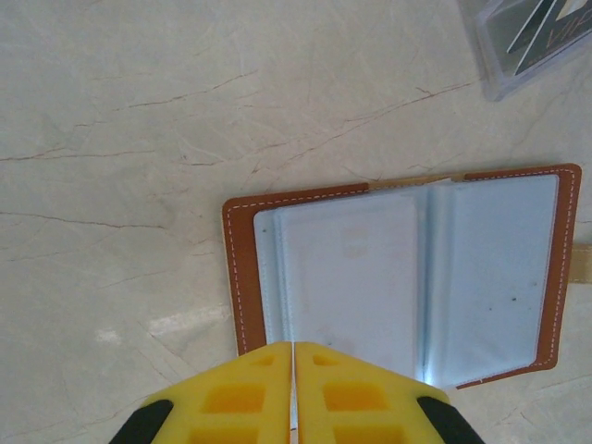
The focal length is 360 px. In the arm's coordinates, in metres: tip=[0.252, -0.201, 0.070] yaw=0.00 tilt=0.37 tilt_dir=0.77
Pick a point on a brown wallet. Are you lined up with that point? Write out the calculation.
Brown wallet: at (239, 212)
Going straight down, the gripper lands at: (259, 293)
Error right in the image ≈ -0.006 m
Error up in the image ≈ 0.031 m
Image right, in the arm's axes = (cos(yaw), sin(yaw)) = (cos(0.00), sin(0.00)) = (1.000, 0.000)
Image up, in the arm's axes = (-sin(yaw), cos(yaw)) = (0.000, 1.000)
Move = error right × image right + error up × image up = -0.006 × (1.000, 0.000) + 0.031 × (0.000, 1.000) = (-0.006, 0.031) m
Goal = tip + move = (0.252, -0.201) + (-0.006, 0.031) = (0.246, -0.170) m
Distance to move = √((-0.006)² + 0.031²) = 0.032 m
Lined up (within 0.02 m)? 0.032 ≥ 0.02, so no
